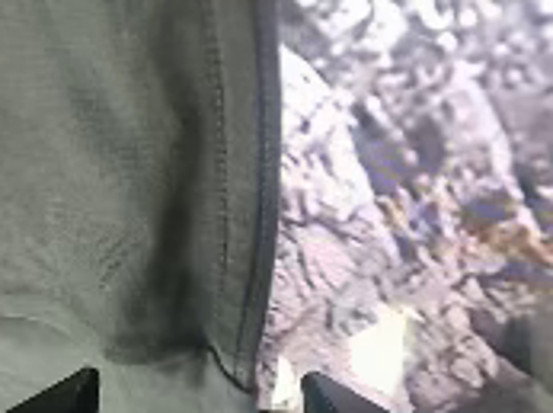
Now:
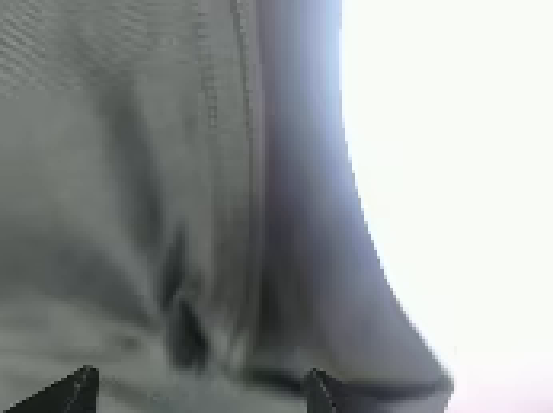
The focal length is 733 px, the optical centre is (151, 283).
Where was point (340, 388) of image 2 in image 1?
on the gripper
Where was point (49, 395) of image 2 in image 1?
on the gripper
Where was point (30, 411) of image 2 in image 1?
on the gripper
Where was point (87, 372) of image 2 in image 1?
on the gripper
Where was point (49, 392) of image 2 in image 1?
on the gripper
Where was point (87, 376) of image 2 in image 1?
on the gripper
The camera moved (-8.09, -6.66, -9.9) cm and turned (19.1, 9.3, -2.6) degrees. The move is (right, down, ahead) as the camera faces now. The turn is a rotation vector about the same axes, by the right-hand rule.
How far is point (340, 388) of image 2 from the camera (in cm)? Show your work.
Match in image 1: it moves with the camera, so can't triangulate
Depth by eye ~ 15.2 cm
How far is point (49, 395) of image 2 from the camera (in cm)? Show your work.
Match in image 1: it moves with the camera, so can't triangulate
Depth by eye ~ 14.5 cm
